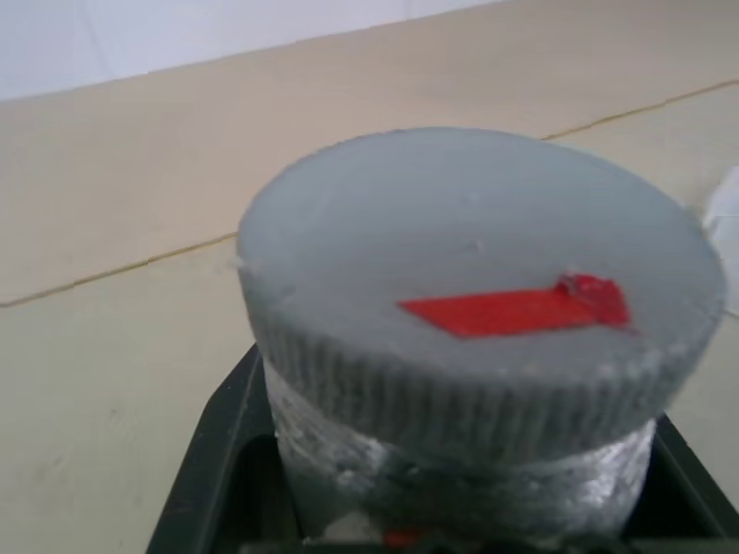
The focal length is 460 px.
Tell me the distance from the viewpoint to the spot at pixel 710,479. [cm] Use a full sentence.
The estimated depth of the spot at pixel 710,479 from the camera is 6.1 cm.
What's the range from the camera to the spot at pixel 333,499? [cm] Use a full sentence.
The scene depth at the spot at pixel 333,499 is 5.9 cm.
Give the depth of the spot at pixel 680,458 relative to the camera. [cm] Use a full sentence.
Seen from the camera, the spot at pixel 680,458 lies at a depth of 6.2 cm.
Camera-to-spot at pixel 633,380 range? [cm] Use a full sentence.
The depth of the spot at pixel 633,380 is 5.1 cm.
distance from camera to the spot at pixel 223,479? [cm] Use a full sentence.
In this image, the depth of the spot at pixel 223,479 is roughly 5.7 cm.
